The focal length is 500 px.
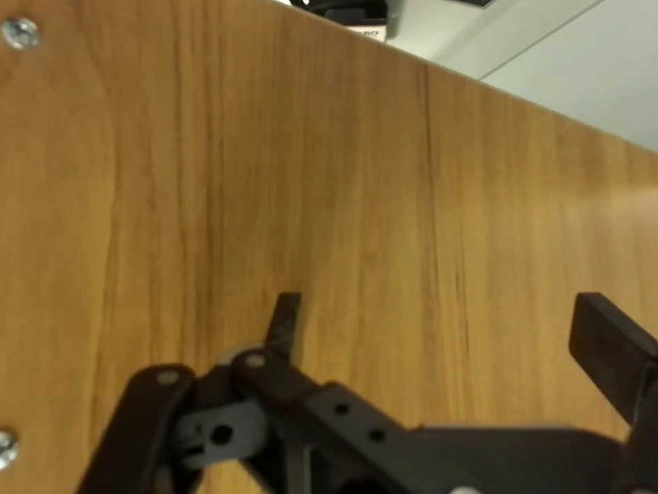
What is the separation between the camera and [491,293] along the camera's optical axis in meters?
0.299

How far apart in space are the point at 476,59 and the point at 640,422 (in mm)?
1320

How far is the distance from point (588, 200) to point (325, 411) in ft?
1.064

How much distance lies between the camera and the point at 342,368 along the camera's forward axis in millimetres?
243

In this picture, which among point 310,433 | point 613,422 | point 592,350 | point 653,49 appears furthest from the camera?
point 653,49

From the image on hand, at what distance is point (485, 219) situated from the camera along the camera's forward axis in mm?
304

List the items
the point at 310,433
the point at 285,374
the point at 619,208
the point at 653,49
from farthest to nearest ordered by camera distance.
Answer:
the point at 653,49 > the point at 619,208 > the point at 285,374 > the point at 310,433

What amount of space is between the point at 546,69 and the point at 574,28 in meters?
0.092

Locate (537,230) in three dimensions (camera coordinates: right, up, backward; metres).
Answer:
(0.135, 0.010, -0.325)

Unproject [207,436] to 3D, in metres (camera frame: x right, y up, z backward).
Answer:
(-0.027, -0.042, -0.113)

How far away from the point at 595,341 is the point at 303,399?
0.308 ft

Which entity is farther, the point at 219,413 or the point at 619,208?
the point at 619,208

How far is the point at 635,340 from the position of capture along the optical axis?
0.125m

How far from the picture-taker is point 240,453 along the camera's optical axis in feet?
0.383

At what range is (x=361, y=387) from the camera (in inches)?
9.72

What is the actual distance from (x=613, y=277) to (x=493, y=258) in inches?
4.55

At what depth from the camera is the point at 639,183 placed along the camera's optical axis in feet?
1.249

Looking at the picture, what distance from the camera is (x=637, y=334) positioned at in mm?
128

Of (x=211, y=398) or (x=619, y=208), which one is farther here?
(x=619, y=208)

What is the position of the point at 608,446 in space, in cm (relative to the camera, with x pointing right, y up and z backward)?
(5.1, -3.6, -9.0)

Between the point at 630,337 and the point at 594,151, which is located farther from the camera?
the point at 594,151

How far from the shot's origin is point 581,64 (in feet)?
3.109

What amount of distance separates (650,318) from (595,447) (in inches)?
13.34
